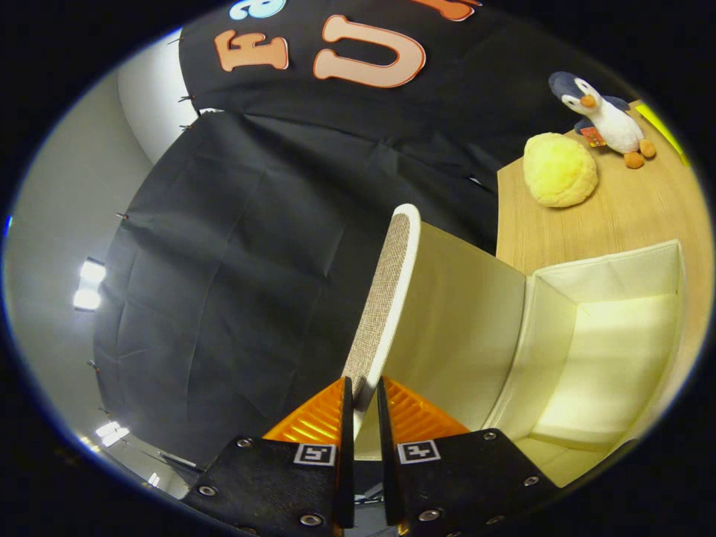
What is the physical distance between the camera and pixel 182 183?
77.8 centimetres

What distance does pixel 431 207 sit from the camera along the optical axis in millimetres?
898

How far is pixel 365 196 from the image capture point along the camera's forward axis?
889 mm

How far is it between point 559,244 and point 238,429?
1.222 meters

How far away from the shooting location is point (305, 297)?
0.811 m

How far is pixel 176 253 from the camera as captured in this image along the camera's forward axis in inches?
29.26

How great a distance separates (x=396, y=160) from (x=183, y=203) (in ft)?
2.820

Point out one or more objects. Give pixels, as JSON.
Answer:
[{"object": "yellow plush", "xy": [560, 170]}, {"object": "bench", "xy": [620, 212]}, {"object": "toy penguin", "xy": [604, 115]}, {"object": "open storage box", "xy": [608, 335]}]

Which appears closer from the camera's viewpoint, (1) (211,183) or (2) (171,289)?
(2) (171,289)

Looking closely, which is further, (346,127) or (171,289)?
(346,127)

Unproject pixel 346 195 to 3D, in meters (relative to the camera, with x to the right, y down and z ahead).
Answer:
(-0.043, -0.316, 0.880)

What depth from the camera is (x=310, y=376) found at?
0.776 meters

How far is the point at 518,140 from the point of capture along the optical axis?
58.1 cm

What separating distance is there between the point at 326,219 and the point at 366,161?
0.307 m

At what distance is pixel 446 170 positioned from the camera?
2.758 feet

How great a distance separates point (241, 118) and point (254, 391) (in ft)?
4.249

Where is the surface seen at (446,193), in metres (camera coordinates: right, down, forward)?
(0.344, -0.339, 0.875)

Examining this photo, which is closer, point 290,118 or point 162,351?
point 162,351
